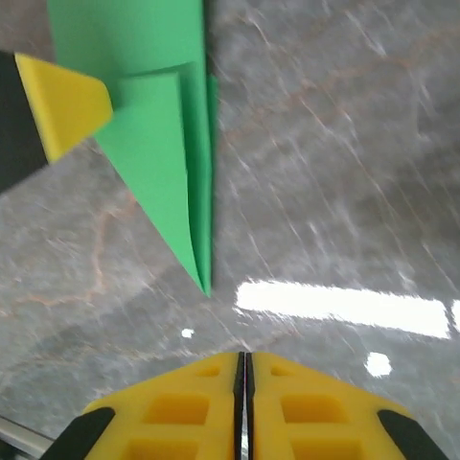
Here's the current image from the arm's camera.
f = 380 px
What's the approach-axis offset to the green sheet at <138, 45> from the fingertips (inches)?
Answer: approx. 4.3 in
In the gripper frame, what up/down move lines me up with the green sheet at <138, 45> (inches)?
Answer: 2.9 in up
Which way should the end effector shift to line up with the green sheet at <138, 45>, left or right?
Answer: left
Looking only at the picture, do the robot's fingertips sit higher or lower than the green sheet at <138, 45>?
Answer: lower
